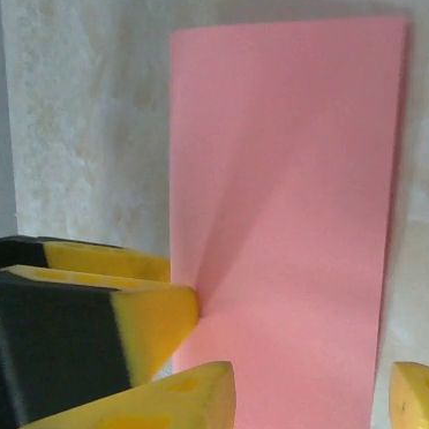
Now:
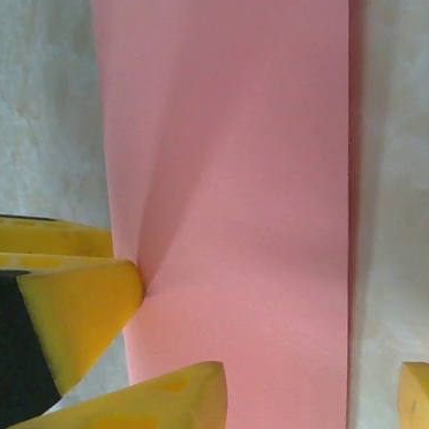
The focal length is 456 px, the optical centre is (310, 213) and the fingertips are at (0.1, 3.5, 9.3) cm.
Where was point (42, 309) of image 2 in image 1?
[126, 320]
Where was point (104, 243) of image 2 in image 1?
[162, 270]
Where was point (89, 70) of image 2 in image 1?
[148, 122]
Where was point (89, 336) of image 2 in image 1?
[158, 345]
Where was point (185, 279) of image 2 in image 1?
[236, 304]
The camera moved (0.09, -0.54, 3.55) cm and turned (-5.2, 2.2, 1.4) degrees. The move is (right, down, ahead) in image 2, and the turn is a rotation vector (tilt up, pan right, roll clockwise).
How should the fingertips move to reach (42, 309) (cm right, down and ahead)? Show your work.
Match in image 1: (126, 320)
Lens distortion: small
With the camera's turn undone = (126, 320) rotated by (5.2, -2.2, -1.4) degrees = (111, 283)
Shift in x = 111 - 42 = 69 px
Pixels from centre = 111 - 310 = -199 px
Depth = (focal length × move right - pixels from centre × move ahead) / shift = (456 × 0.09 - (-199) × 3.55) / 69 = (41.04 - (-706.45)) / 69 = 747.49 / 69 = 10.8 cm
Right of the camera = (x - centre x) × depth / focal length = (42 - 310) × 10.8 / 456 = -6.3 cm
Down from the camera = (y - centre y) × depth / focal length = (309 - 213) × 10.8 / 456 = 2.3 cm
From the fingertips = (right, down, depth) - fingertips = (-6.3, 2.3, 10.8) - (0.1, 3.5, 9.3) = (-6.4, -1.2, 1.5) cm
Is that point where the fingertips would close? no
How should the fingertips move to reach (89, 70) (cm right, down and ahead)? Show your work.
Match in image 1: (148, 122)
Lens distortion: small
With the camera's turn undone = (148, 122) rotated by (5.2, -2.2, -1.4) degrees = (121, 81)
Shift in x = 121 - 89 = 32 px
Pixels from centre = 121 - 310 = -189 px
Depth = (focal length × move right - pixels from centre × move ahead) / shift = (456 × 0.09 - (-189) × 3.55) / 32 = (41.04 - (-670.95)) / 32 = 711.99 / 32 = 22.2 cm
Right of the camera = (x - centre x) × depth / focal length = (89 - 310) × 22.2 / 456 = -10.8 cm
Down from the camera = (y - centre y) × depth / focal length = (70 - 213) × 22.2 / 456 = -7.0 cm
From the fingertips = (right, down, depth) - fingertips = (-10.8, -7.0, 22.2) - (0.1, 3.5, 9.3) = (-10.9, -10.5, 12.9) cm
Is that point where the fingertips would close? no
